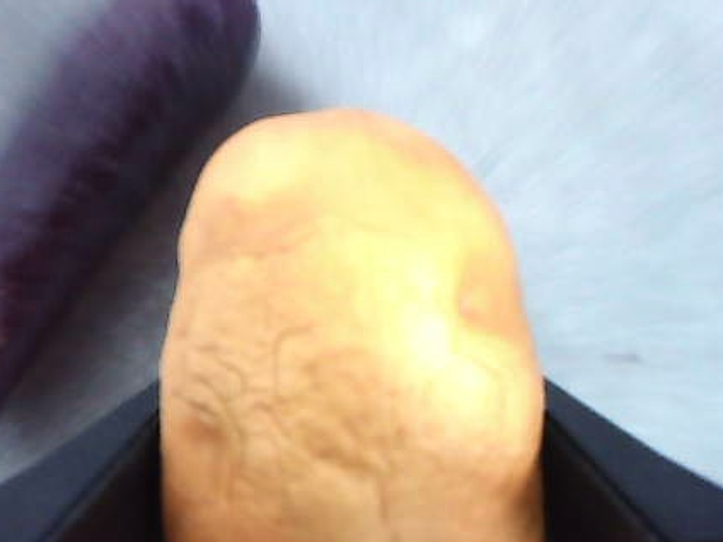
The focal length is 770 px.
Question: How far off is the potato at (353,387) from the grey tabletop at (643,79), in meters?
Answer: Roughly 0.180 meters

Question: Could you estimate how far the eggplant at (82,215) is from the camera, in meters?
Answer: Roughly 0.199 meters

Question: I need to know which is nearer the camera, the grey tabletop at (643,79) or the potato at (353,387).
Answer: The potato

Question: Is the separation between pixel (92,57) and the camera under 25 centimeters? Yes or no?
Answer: Yes

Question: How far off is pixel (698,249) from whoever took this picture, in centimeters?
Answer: Roughly 22.1 centimeters

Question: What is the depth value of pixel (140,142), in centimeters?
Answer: Roughly 20.1 centimeters

